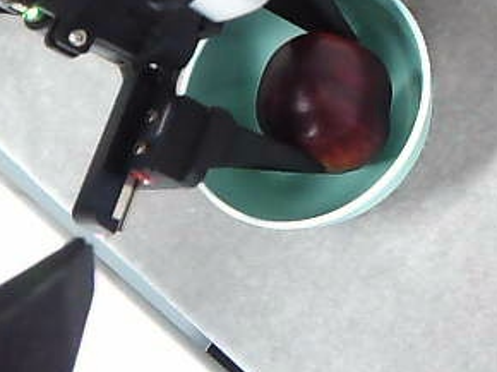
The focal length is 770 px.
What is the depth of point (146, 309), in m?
0.390
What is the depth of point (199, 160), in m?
0.264
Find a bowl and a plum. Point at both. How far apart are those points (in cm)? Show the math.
Bowl: pixel (412, 54), depth: about 33.2 cm
Plum: pixel (324, 96), depth: about 30.7 cm
Gap in the image plane: about 4.2 cm
Depth gap = 33.2 - 30.7 = 2.5 cm
Straight-line distance = sqrt(gap in the image plane^2 + depth gap^2) = sqrt(4.2^2 + 2.5^2) = 4.9 cm
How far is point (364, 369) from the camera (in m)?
0.340
